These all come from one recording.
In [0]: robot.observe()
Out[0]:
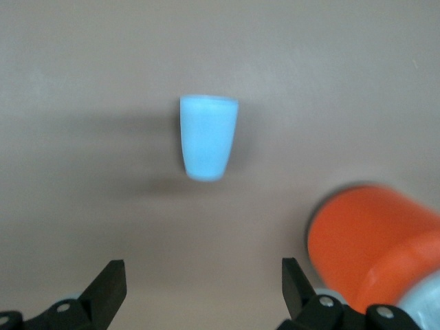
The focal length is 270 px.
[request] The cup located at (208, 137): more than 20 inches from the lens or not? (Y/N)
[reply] N
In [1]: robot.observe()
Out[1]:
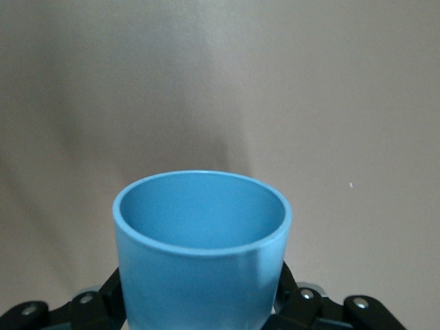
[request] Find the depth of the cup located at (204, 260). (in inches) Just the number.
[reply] 3.5
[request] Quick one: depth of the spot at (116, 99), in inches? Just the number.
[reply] 8.3
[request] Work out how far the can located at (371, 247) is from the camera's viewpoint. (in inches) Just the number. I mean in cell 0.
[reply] 11.5
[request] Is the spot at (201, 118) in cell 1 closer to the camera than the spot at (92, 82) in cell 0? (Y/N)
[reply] Y
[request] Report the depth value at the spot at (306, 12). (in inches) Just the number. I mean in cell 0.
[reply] 13.6
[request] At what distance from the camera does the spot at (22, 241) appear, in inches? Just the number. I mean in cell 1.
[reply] 8.3
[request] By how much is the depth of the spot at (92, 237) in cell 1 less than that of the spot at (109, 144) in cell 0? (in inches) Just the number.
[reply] 6.6
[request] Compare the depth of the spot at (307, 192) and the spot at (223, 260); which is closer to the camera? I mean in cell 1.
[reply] spot at (223, 260)
